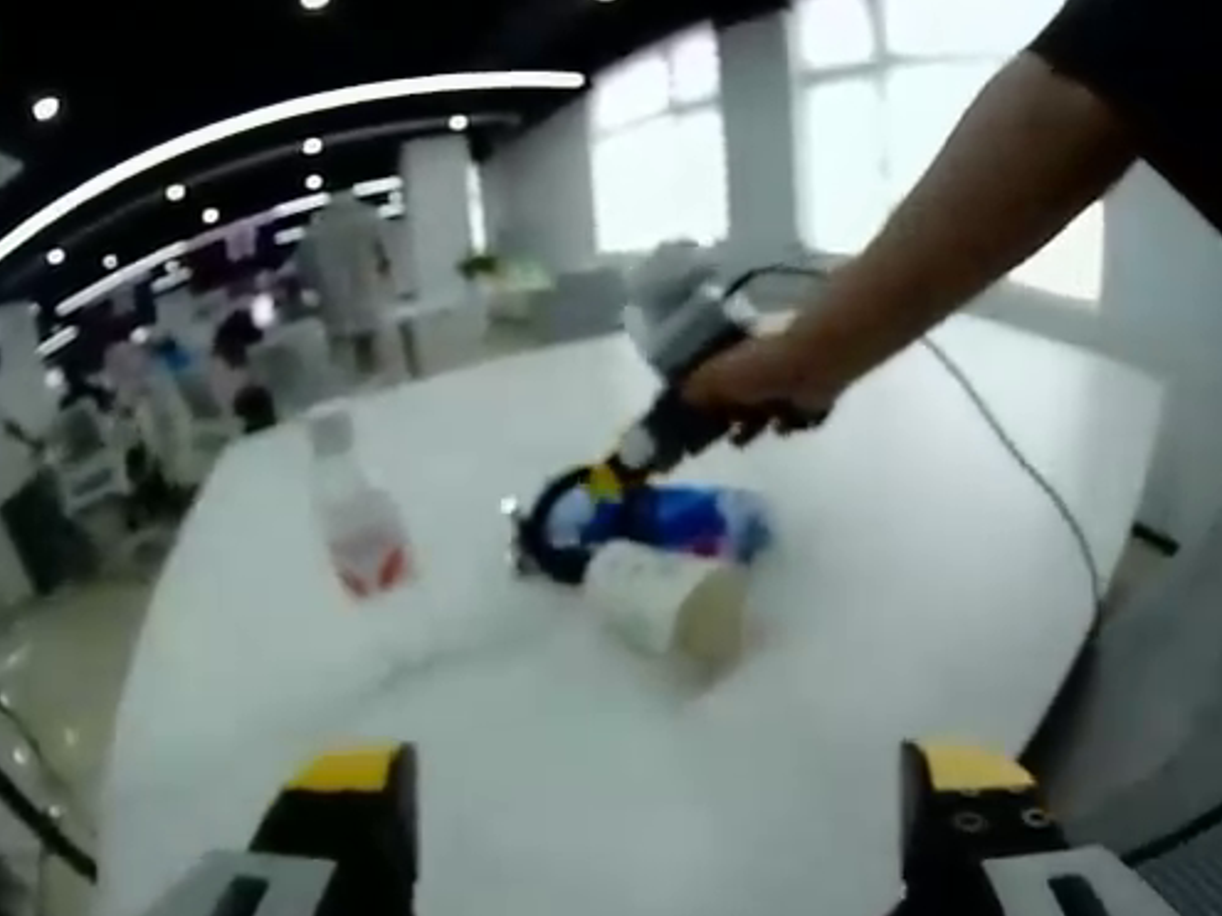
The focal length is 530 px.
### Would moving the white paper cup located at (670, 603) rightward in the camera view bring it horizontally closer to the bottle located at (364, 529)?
no

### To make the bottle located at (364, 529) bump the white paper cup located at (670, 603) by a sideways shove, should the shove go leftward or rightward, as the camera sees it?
rightward

